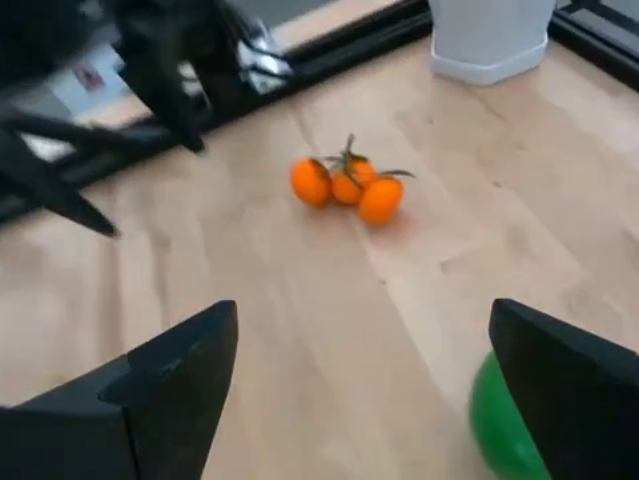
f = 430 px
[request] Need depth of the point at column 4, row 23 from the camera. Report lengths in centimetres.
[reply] 18.7 cm
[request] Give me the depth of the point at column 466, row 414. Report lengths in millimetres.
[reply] 283 mm
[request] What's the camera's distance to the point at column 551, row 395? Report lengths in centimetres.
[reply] 8.2 cm
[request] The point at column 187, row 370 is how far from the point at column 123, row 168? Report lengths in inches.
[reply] 20.8 in
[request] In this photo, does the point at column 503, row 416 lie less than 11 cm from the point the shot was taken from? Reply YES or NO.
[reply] NO
